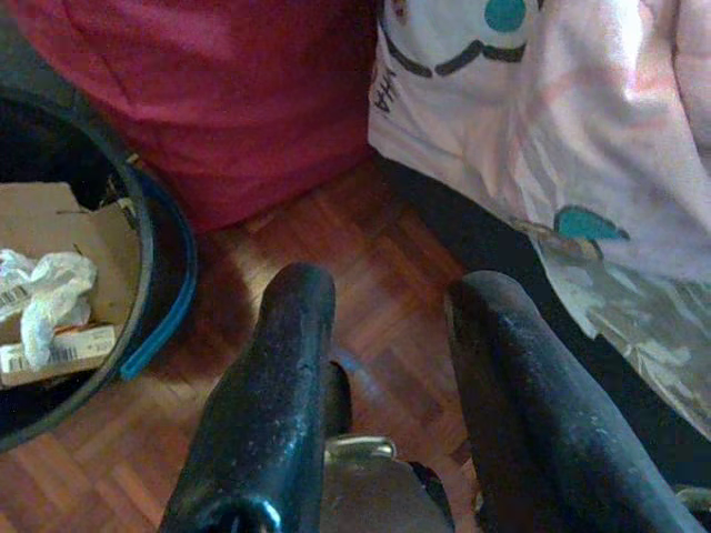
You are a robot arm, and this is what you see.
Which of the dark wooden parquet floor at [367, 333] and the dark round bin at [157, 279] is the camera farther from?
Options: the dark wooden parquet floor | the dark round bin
the dark wooden parquet floor
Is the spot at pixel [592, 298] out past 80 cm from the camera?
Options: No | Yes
No
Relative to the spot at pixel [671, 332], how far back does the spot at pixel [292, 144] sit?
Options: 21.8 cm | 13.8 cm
13.8 cm
